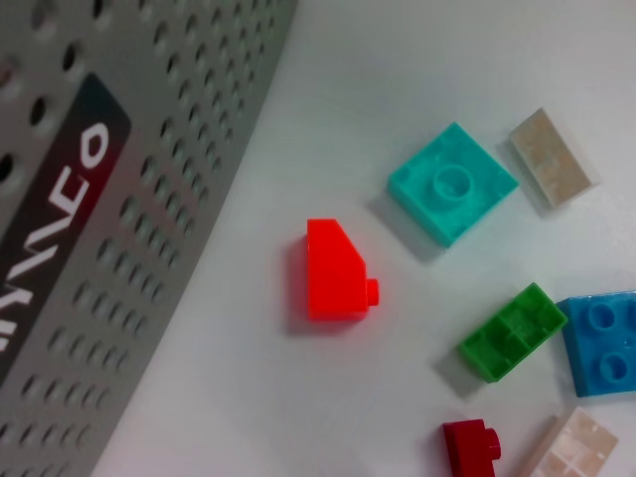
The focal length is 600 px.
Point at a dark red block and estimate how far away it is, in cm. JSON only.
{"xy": [469, 448], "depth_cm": 17.9}
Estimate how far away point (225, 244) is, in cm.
21.0
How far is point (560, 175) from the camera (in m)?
0.207
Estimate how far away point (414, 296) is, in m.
0.205
